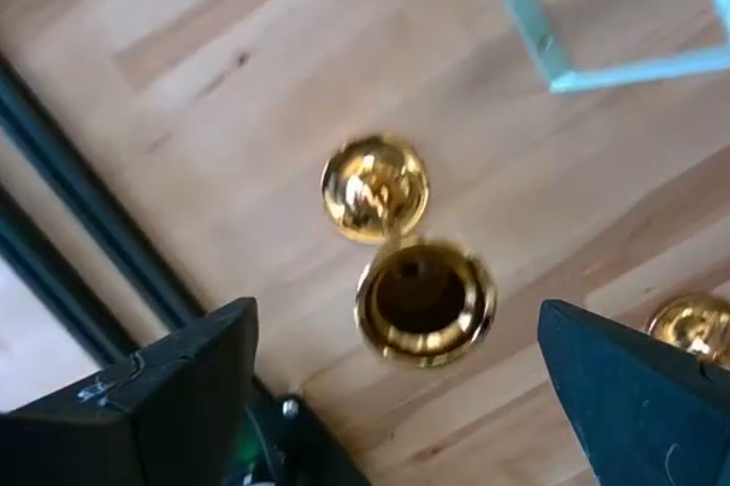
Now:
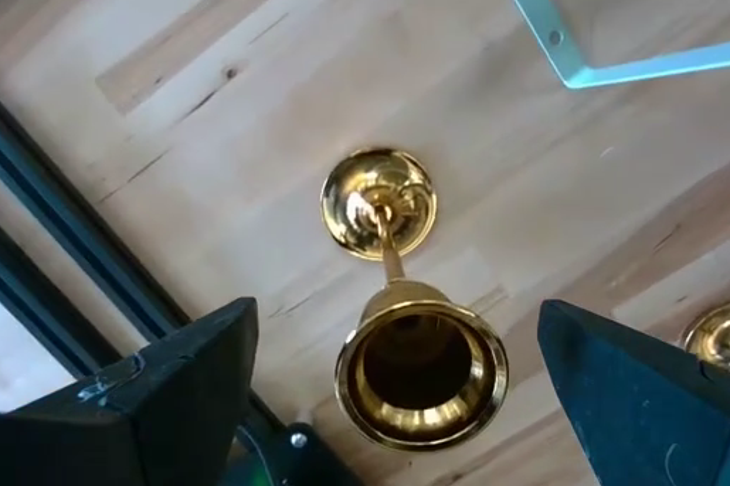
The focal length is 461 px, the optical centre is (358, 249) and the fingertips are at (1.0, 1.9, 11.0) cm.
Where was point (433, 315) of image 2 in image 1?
[434, 261]
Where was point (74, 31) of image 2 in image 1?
[95, 9]
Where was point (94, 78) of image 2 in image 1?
[111, 55]
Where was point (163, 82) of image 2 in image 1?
[177, 64]
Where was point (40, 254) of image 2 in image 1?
[50, 222]
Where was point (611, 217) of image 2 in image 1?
[588, 210]
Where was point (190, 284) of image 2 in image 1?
[194, 257]
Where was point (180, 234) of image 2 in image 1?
[187, 211]
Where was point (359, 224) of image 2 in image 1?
[357, 206]
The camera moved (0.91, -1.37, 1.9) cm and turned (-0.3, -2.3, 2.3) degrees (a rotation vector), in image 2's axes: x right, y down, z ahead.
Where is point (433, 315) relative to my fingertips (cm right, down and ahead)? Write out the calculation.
In image 1: (434, 261)
Lens distortion: small
Without the rotation = (434, 261) rotated by (0.3, 2.3, -2.3) degrees = (454, 255)
Parallax in y = 255 - 315 = -60 px
Pixels from centre = 255 - 249 = 6 px
Depth = (focal length × move down - pixels from centre × move ahead) / parallax = (461 × (-1.37) - 6 × 1.9) / (-60) = (-631.57 - 11.4) / (-60) = -642.97 / (-60) = 10.7 cm
Right of the camera = (x - centre x) × depth / focal length = (433 - 358) × 10.7 / 461 = 1.7 cm
Down from the camera = (y - centre y) × depth / focal length = (315 - 249) × 10.7 / 461 = 1.5 cm
From the fingertips = (right, down, depth) - fingertips = (1.7, 1.5, 10.7) - (1.0, 1.9, 11.0) = (0.7, -0.4, -0.3) cm
Between the fingers? yes
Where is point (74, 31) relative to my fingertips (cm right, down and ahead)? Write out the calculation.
In image 1: (95, 9)
Lens distortion: small
Without the rotation = (95, 9) rotated by (0.3, 2.3, -2.3) degrees = (109, 21)
Parallax in x = 109 - 74 = 35 px
Pixels from centre = 109 - 358 = -249 px
Depth = (focal length × move right - pixels from centre × move ahead) / parallax = (461 × 0.91 - (-249) × 1.9) / 35 = (419.51 - (-473.1)) / 35 = 892.61 / 35 = 25.5 cm
Right of the camera ≈ -16.0 cm
Down from the camera ≈ -12.2 cm
From the fingertips = (right, down, depth) - fingertips = (-16.0, -12.2, 25.5) - (1.0, 1.9, 11.0) = (-17.0, -14.1, 14.5) cm
Between the fingers? no
